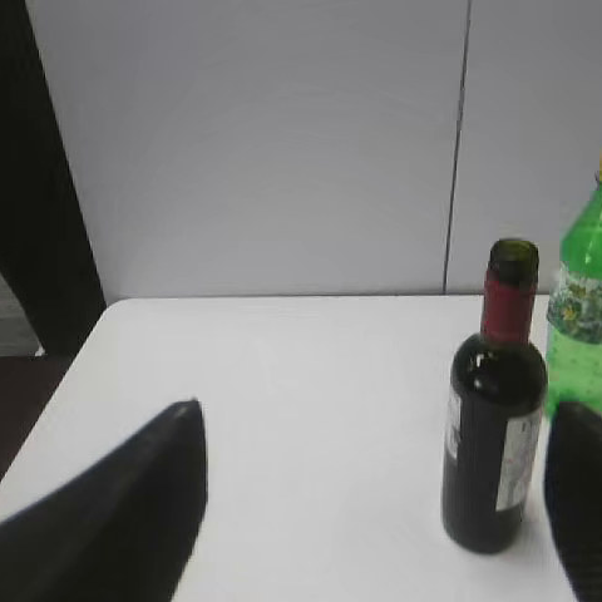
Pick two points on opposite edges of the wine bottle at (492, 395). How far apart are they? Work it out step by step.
Actual span ~ 5.4 cm
Edge pixels: (451, 392), (543, 400)
Span in pixels = sqrt((543 - 451)**2 + (400 - 392)**2) = 92 px
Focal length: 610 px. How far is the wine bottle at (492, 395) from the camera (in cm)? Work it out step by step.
Distance = focal length * actual span / span in pixels = 610 * 5.4 / 92 = 35.8 cm
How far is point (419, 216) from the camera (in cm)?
67.0
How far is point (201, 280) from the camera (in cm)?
70.4
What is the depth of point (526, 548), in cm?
41.8
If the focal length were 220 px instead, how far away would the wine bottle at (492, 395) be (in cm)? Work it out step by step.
Distance = focal length * actual span / span in pixels = 220 * 5.4 / 92 = 12.9 cm
